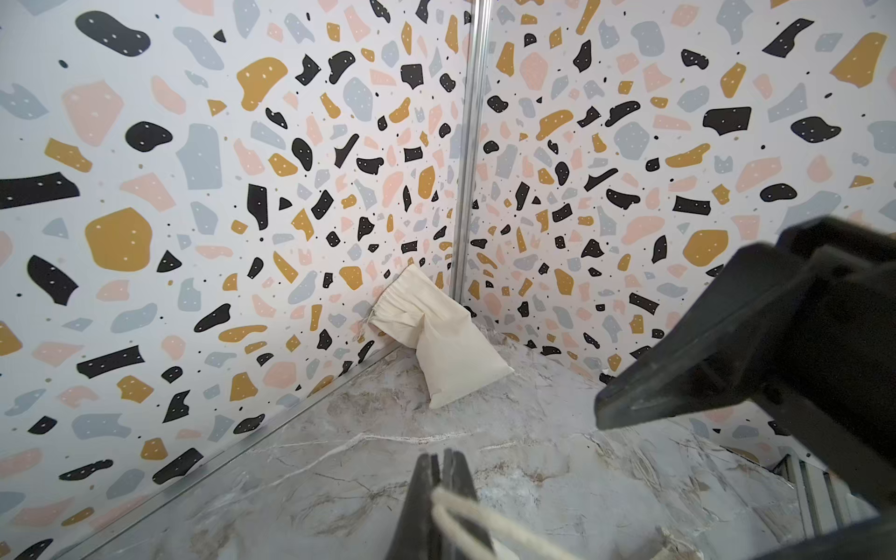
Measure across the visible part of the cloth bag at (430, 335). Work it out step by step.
True size ~ 26.8 cm
Endpoints: (391, 284), (473, 391)
Size in pixels = sqrt((473 - 391)**2 + (391 - 284)**2) = 135 px
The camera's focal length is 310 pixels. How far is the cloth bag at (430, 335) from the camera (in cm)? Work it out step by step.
Depth = focal length * true size / size in pixels = 310 * 26.8 / 135 = 61.5 cm
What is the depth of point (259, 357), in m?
0.50
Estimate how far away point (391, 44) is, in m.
0.51
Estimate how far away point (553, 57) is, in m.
0.59
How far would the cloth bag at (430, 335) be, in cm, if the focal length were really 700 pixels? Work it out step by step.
Depth = focal length * true size / size in pixels = 700 * 26.8 / 135 = 139.0 cm
